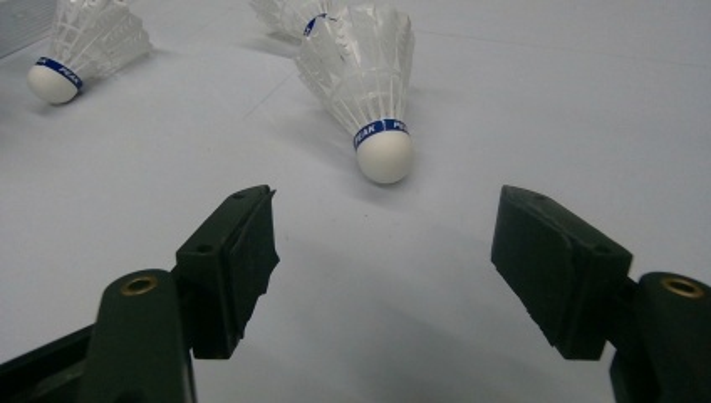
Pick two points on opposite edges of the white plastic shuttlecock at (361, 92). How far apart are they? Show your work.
Real size ≈ 4.6 cm
Endpoints: (312, 92), (404, 93)
Size in pixels = √((404 − 312)² + (93 − 92)²) = 92 px
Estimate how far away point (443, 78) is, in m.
0.23
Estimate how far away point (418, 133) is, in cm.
19.4
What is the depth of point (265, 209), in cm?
9.1
